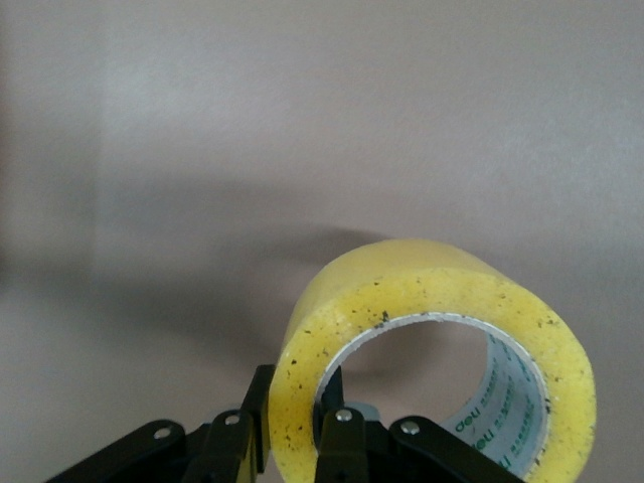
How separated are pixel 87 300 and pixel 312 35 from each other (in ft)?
0.791

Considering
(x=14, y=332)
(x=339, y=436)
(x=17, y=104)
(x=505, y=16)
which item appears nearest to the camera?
(x=339, y=436)

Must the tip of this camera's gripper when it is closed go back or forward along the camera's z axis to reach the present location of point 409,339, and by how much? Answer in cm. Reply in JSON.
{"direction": "forward", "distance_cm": 8.4}

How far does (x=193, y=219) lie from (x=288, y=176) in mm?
72

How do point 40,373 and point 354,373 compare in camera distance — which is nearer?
point 354,373

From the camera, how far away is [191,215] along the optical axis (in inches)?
10.30

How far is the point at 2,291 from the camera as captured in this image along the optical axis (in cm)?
28.4

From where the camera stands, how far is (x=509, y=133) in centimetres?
22.5

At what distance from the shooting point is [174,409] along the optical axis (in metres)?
0.284

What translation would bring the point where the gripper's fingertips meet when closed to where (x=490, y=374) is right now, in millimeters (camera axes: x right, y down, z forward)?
(87, 1, 13)

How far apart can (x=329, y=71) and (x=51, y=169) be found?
0.206 m

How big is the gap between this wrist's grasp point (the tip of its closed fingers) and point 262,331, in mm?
106

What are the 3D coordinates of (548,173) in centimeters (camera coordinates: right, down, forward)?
(13.0, -4.0, 22.4)

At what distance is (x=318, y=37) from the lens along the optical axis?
0.234 meters

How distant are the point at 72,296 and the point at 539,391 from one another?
0.300m

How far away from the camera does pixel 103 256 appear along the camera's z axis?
0.905 feet

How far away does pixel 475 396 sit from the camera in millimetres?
182

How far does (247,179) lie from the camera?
0.253m

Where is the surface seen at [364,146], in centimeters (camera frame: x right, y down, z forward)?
(2.5, -5.9, 23.8)

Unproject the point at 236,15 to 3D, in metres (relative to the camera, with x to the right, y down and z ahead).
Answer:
(-0.054, -0.141, 0.239)

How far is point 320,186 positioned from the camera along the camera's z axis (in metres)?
0.246

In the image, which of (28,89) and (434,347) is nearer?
(434,347)

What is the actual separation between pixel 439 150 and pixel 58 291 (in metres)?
0.286

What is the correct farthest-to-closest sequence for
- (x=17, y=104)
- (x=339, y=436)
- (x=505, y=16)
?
(x=17, y=104) > (x=505, y=16) > (x=339, y=436)

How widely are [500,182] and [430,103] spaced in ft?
0.206

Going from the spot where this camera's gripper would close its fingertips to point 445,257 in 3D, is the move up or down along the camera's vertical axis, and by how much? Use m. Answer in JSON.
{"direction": "up", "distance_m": 0.055}

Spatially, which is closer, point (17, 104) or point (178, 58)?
point (178, 58)
